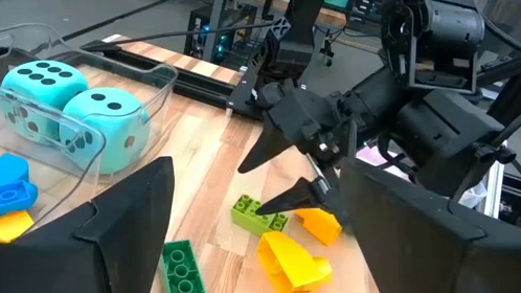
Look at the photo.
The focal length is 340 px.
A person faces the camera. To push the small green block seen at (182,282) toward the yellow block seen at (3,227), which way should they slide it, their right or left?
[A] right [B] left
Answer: A
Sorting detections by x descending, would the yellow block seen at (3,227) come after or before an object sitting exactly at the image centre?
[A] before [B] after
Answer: B
